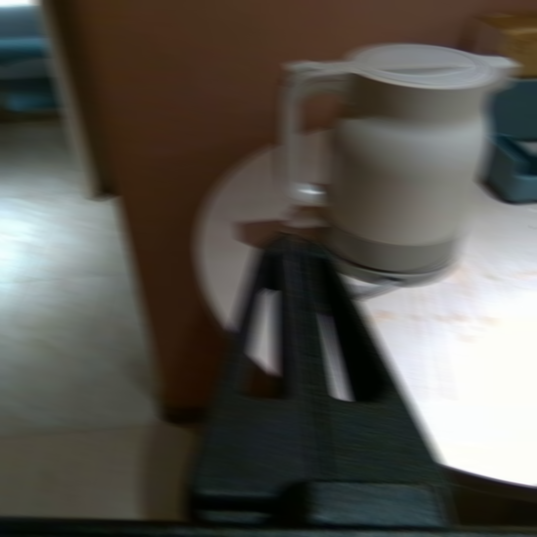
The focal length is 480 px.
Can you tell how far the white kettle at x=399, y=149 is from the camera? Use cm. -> ~38.6 centimetres
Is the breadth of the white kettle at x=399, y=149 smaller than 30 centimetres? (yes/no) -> yes
